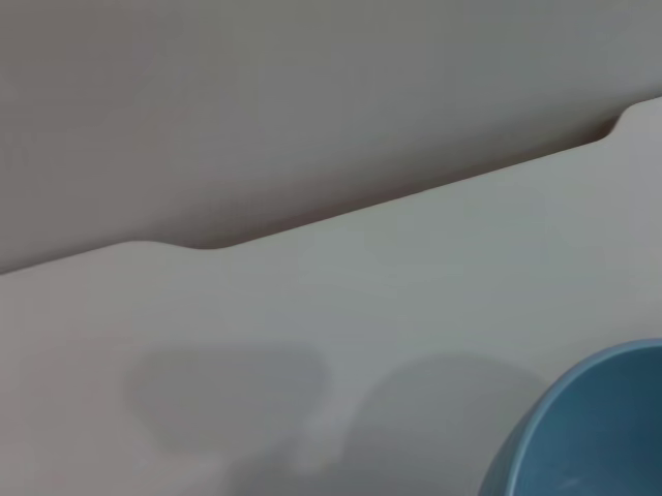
[request] Which has the larger distance to the camera, the surface at (62, 353) or the surface at (155, 218)?
[reply] The surface at (155, 218).
[request] Relative to the camera, is the surface at (185, 119) farther off than the surface at (84, 41)?
[reply] Yes.
[request] Work out how far the surface at (16, 185) is from the camera's viewpoint.
[reply] 357 millimetres.
